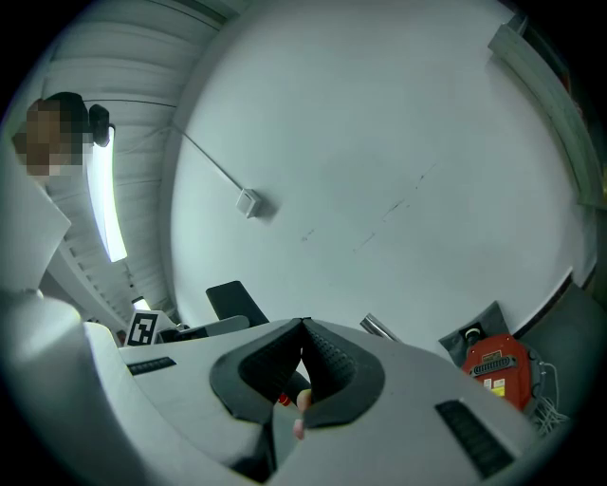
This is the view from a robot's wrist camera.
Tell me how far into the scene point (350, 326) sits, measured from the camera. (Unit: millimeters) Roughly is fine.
Roughly 534 mm
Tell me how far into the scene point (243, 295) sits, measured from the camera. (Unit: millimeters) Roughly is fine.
Roughly 231 mm
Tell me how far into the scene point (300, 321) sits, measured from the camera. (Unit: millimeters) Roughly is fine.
Roughly 99 mm
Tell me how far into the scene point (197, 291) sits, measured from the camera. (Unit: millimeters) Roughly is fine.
Roughly 1182 mm
